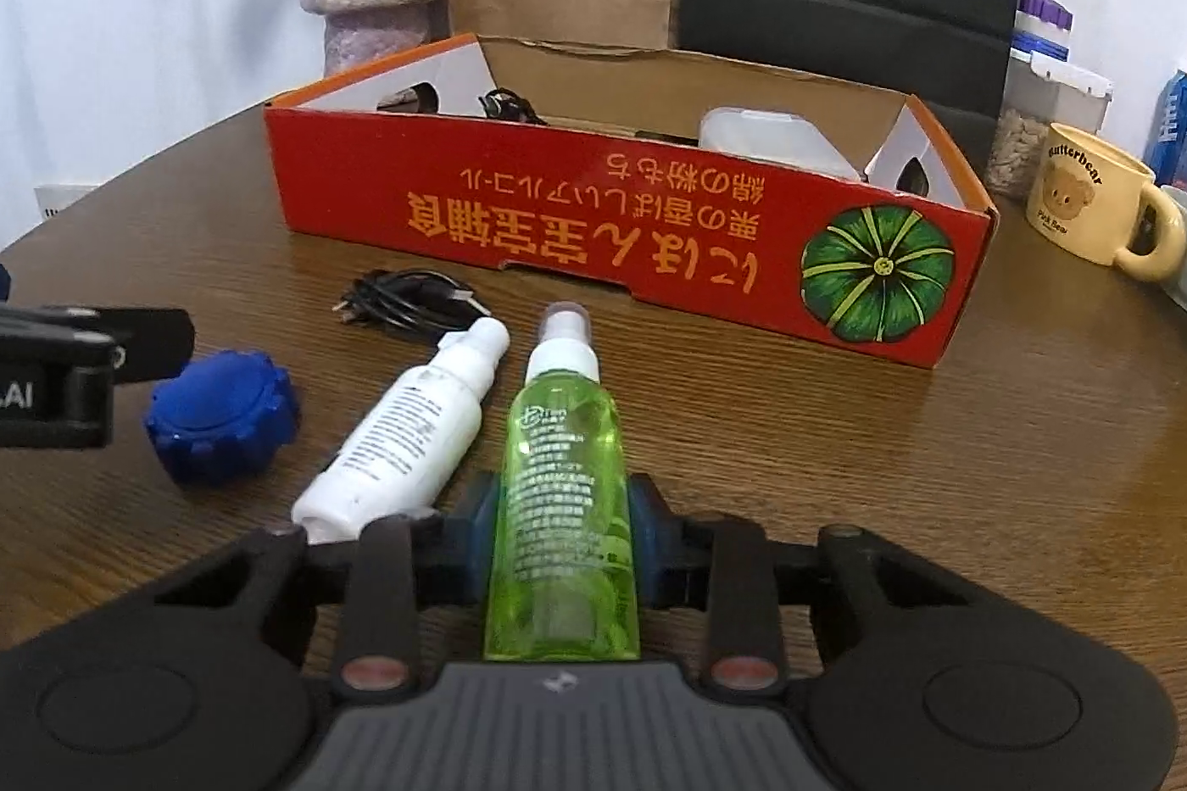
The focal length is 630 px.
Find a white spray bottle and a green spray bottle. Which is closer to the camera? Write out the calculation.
White spray bottle: at (409, 423), depth ≈ 16.3 cm
Green spray bottle: at (562, 474), depth ≈ 12.6 cm
Compare the depths: 12.6 < 16.3
Closer: green spray bottle
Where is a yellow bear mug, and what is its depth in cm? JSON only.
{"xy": [1096, 207], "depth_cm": 30.9}
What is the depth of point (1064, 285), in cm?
29.6
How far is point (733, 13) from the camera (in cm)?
40.0
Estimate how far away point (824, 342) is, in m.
0.237
